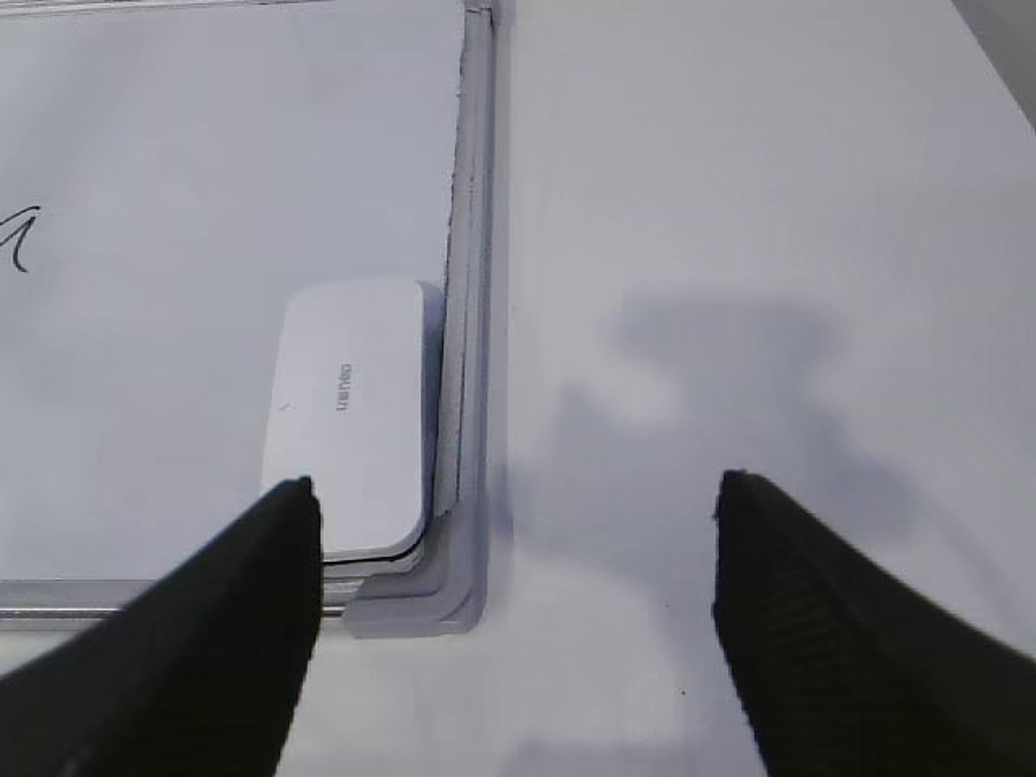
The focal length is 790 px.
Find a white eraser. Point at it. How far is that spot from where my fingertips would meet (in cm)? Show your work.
Where the fingertips would meet: pixel (514, 525), depth ≈ 12.1 cm
White eraser: pixel (347, 428), depth ≈ 32.0 cm
Forward = object depth - fingertip depth = 32.0 - 12.1 = 19.9 cm
Right of the fingertips ≈ -6.9 cm
Down from the fingertips ≈ 0.2 cm
Straight-line distance = √(forward² + right² + down²) = √(19.9² + (-6.9)² + 0.2²) = 21.1 cm
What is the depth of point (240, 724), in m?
0.091
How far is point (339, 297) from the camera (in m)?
0.361
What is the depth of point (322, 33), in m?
0.532
